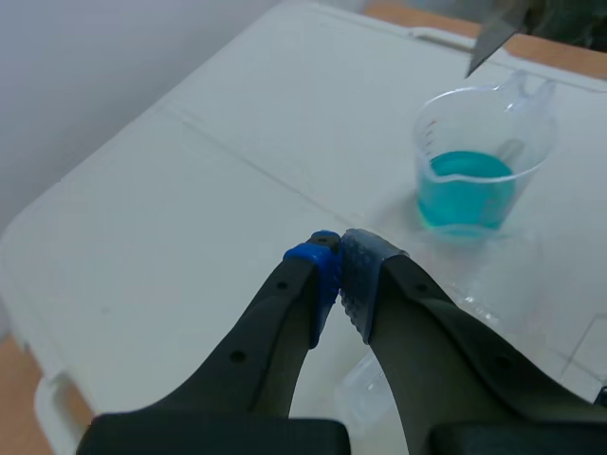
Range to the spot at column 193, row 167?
417 millimetres

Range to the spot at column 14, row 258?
404 millimetres

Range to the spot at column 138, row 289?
350 millimetres

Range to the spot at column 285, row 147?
402 millimetres

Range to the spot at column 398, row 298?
88 millimetres

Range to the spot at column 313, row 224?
345 millimetres

